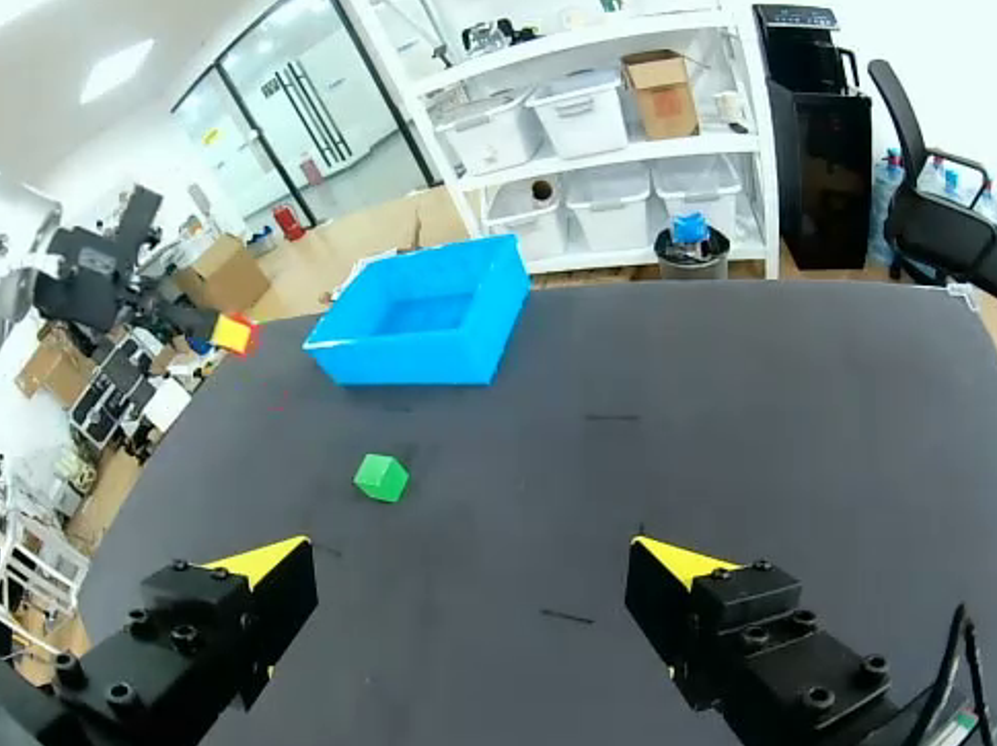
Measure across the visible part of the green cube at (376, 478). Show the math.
Real size ≈ 4.6 cm
Edges: (354, 478), (408, 478)
Size in pixels = 408 − 354 = 54 px
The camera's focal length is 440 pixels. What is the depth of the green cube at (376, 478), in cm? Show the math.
Distance from the camera = focal length × real size / size in pixels = 440 × 4.6 / 54 = 37.5 cm
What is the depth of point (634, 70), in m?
0.946
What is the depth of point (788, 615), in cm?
6.2
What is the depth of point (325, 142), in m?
3.259
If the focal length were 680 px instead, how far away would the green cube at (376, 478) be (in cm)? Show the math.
Distance from the camera = focal length × real size / size in pixels = 680 × 4.6 / 54 = 57.9 cm
